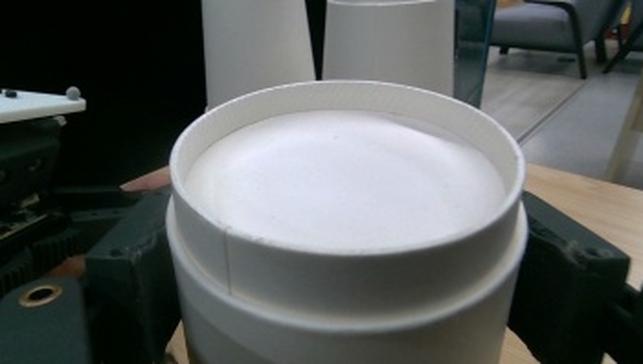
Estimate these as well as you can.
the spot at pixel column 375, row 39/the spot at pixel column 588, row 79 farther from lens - The spot at pixel column 588, row 79
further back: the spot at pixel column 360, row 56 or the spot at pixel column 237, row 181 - The spot at pixel column 360, row 56
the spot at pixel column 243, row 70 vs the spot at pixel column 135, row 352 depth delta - 0.189 m
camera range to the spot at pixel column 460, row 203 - 0.071 m
